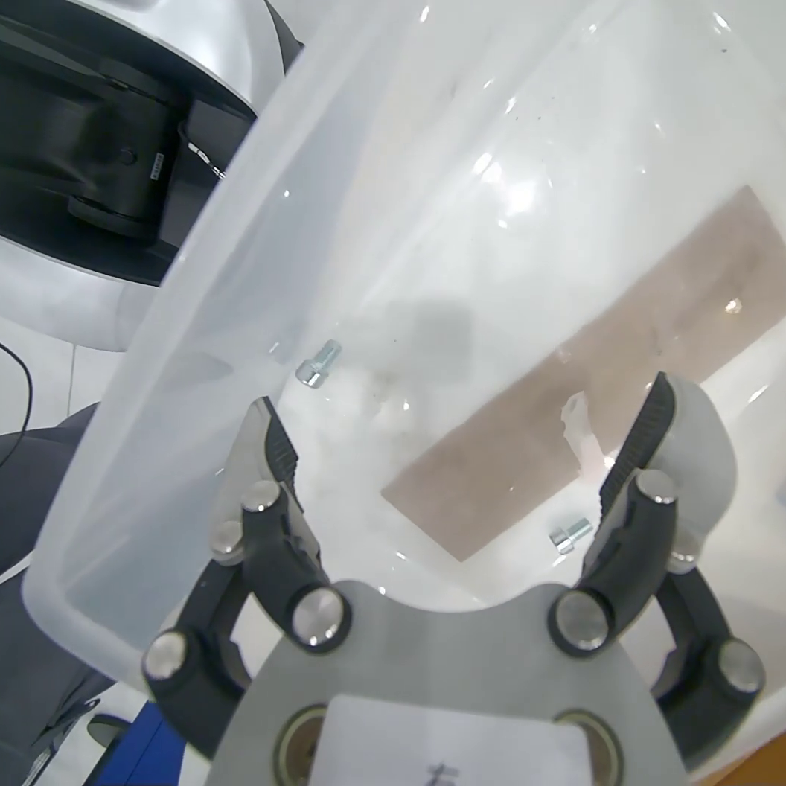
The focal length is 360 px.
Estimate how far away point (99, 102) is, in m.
0.445
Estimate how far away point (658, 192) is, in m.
0.142
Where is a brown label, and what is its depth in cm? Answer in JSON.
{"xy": [628, 357], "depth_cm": 16.2}
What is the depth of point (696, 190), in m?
0.141
